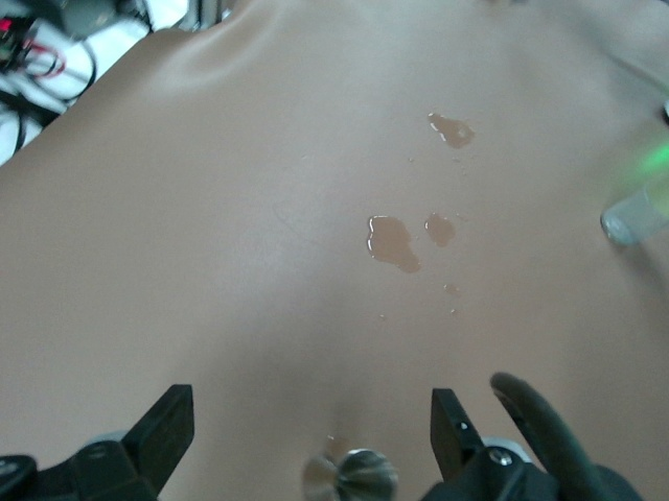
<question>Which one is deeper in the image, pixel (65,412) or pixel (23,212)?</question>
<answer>Pixel (23,212) is the farther one.</answer>
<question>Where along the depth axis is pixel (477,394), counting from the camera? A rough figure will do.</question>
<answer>Its depth is about 490 millimetres.</answer>
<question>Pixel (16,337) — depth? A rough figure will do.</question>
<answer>Roughly 365 millimetres from the viewpoint.</answer>
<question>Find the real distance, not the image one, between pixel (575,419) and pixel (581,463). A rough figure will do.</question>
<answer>Estimated: 515 millimetres.</answer>
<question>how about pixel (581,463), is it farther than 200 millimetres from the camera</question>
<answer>no</answer>
